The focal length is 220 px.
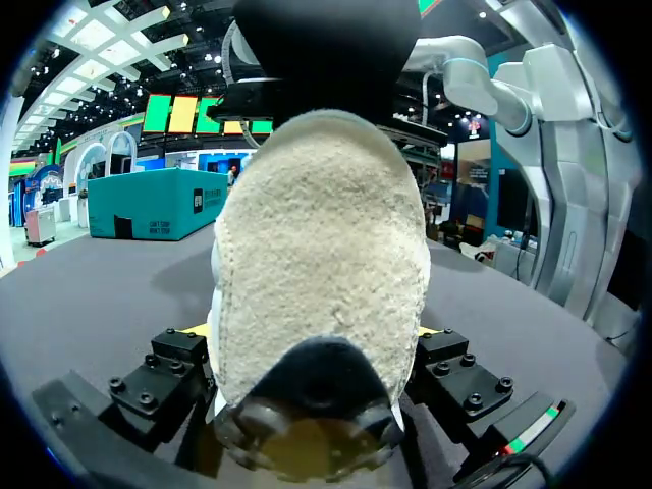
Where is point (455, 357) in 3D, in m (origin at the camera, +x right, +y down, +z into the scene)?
(0.057, 0.047, 0.066)

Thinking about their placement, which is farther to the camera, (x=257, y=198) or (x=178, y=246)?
(x=178, y=246)

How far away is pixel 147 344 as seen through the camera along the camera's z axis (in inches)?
4.17

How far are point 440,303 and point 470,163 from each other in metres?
4.382

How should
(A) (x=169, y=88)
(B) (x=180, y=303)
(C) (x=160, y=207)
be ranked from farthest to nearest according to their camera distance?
1. (A) (x=169, y=88)
2. (C) (x=160, y=207)
3. (B) (x=180, y=303)

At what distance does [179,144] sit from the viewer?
13.581ft

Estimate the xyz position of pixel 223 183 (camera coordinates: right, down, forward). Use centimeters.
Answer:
(-29.9, -18.7, 62.2)

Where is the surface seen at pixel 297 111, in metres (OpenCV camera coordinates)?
(-0.010, -0.063, 0.090)

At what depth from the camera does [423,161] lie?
236.9 cm

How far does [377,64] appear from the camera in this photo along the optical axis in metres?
0.066

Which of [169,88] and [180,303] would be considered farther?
[169,88]

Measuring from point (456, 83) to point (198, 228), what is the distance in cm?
67.3

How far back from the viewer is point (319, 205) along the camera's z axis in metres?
0.062

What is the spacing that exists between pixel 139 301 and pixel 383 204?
0.228 metres

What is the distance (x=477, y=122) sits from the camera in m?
2.868

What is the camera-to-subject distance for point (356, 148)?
6.6 centimetres

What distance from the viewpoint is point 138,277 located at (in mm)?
196

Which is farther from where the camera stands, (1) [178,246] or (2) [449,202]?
(2) [449,202]

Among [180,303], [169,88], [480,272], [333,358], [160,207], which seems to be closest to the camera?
[333,358]

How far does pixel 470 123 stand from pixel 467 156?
0.767 meters

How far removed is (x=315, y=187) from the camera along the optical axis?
0.062 m

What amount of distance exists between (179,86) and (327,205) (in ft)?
19.431
